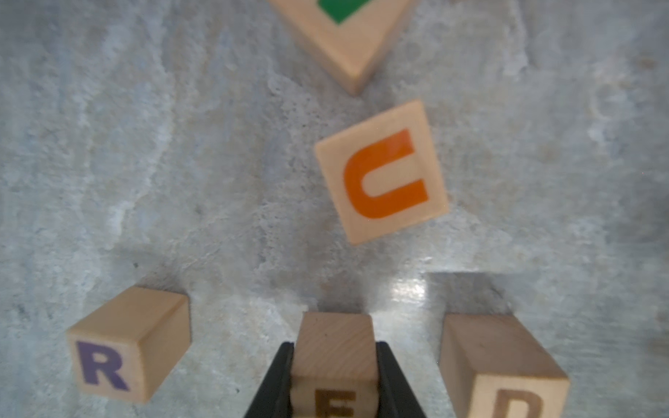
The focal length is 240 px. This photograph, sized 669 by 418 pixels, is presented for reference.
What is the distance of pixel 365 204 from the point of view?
6.8 cm

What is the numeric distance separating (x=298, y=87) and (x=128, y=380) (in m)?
0.124

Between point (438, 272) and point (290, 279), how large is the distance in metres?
0.064

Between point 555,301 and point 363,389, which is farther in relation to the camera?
point 555,301

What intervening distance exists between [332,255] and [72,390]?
0.178 meters

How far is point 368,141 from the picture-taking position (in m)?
0.064

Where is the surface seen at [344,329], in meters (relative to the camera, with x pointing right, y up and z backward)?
(0.004, -0.044, -0.093)

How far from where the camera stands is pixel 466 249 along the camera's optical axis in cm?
10.0

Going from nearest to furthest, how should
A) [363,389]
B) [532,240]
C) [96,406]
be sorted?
[363,389], [532,240], [96,406]

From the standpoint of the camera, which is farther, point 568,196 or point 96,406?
point 96,406

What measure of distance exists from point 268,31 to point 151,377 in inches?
5.21

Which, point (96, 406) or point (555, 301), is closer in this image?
point (555, 301)

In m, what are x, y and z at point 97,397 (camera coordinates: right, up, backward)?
(-0.140, -0.104, -0.141)

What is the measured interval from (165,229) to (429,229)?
0.375 feet

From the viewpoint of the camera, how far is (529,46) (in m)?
0.081

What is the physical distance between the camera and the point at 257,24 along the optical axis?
8.5 centimetres

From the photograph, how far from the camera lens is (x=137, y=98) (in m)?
0.095

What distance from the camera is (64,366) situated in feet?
0.447

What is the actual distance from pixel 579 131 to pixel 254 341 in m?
0.156

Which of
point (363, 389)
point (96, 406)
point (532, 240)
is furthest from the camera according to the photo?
point (96, 406)

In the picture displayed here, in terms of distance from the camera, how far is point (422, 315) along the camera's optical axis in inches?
4.31

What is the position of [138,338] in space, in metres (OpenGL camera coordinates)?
(-0.074, -0.046, -0.091)

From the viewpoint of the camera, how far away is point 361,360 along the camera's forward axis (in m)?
0.081
